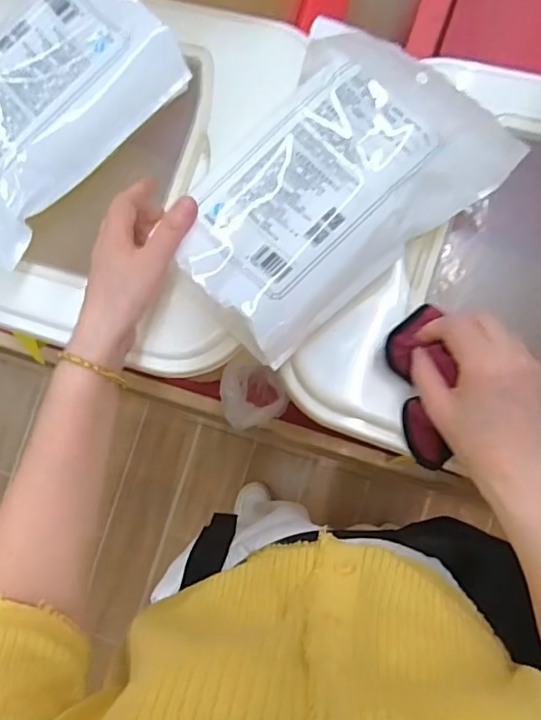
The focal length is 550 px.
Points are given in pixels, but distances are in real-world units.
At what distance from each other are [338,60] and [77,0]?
0.705ft

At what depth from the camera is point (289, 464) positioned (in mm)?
1405

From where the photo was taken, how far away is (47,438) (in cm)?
36.4

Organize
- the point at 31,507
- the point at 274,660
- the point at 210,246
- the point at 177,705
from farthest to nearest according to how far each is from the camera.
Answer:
the point at 210,246
the point at 31,507
the point at 274,660
the point at 177,705

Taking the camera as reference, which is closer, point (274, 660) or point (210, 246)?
point (274, 660)

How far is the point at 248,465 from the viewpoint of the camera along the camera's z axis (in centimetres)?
141.5

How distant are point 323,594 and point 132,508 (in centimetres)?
115.2

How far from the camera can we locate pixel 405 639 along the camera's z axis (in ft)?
1.16

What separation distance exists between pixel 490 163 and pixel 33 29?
0.38 meters

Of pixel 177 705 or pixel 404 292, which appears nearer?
pixel 177 705

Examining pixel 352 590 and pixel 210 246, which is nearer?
pixel 352 590

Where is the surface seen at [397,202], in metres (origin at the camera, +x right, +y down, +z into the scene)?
(0.094, -0.116, 0.442)

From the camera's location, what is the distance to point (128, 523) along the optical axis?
4.572 ft

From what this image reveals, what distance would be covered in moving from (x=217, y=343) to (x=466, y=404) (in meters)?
0.21

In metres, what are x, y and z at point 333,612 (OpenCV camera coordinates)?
(0.041, 0.164, 0.344)

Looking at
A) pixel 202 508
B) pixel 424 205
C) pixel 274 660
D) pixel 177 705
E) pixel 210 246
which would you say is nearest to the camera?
pixel 177 705

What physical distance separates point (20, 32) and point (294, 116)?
0.767ft

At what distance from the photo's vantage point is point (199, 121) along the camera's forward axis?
522 mm

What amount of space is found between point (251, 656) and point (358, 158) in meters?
0.35

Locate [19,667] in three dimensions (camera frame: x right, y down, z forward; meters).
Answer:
(-0.144, 0.176, 0.286)

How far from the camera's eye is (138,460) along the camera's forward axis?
1439 mm

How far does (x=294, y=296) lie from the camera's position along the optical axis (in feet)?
1.37

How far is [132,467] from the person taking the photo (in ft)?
4.72
